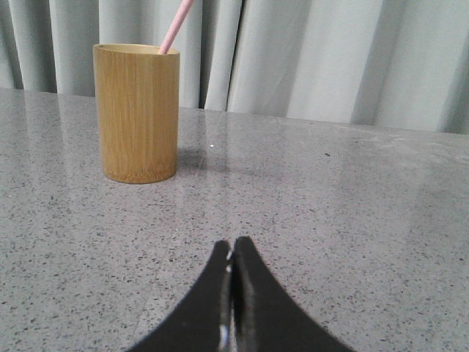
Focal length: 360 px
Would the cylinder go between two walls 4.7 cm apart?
no
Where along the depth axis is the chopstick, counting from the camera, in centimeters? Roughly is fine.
The camera is 32 cm from the chopstick.
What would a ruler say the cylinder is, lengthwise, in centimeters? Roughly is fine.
It's about 15 cm long.
